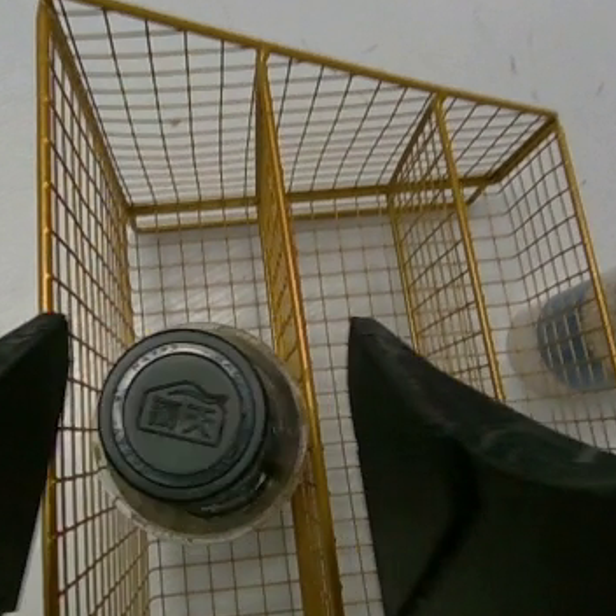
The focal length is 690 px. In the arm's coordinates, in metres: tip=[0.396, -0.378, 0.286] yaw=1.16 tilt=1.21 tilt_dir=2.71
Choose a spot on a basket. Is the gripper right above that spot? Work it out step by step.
Basket: pixel (315, 235)
Spot straight below the gripper: (201, 425)
Offset right in the image ≈ 0.069 m
Offset up in the image ≈ 0.116 m
Image right, in the arm's axes = (cos(yaw), sin(yaw)) = (cos(1.16), sin(1.16)) = (0.399, 0.917)
Image up, in the arm's axes = (-sin(yaw), cos(yaw)) = (-0.917, 0.399)
Move = offset right × image right + offset up × image up = 0.069 × (0.399, 0.917) + 0.116 × (-0.917, 0.399) = (-0.079, 0.110) m
Target = tip + move = (0.396, -0.378) + (-0.079, 0.110) = (0.317, -0.268) m
Length of the move = √((-0.079)² + 0.110²) = 0.135 m
Lined up (within 0.02 m)? 0.135 ≥ 0.02, so no
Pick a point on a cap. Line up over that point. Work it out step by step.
Cap: pixel (182, 401)
Spot straight below the gripper: (201, 425)
Offset right in the image ≈ -0.004 m
Offset up in the image ≈ -0.017 m, ignoring height (the point only appears above the landing spot because of the viewpoint)
Image right, in the arm's axes = (cos(yaw), sin(yaw)) = (cos(1.16), sin(1.16)) = (0.399, 0.917)
Image up, in the arm's axes = (-sin(yaw), cos(yaw)) = (-0.917, 0.399)
Move = offset right × image right + offset up × image up = -0.004 × (0.399, 0.917) + (-0.017) × (-0.917, 0.399) = (0.014, -0.010) m
Target = tip + move = (0.396, -0.378) + (0.014, -0.010) = (0.410, -0.388) m
Length of the move = √(0.014² + (-0.010)²) = 0.017 m
Lined up to begin with (within 0.02 m)? 0.017 < 0.02, so yes
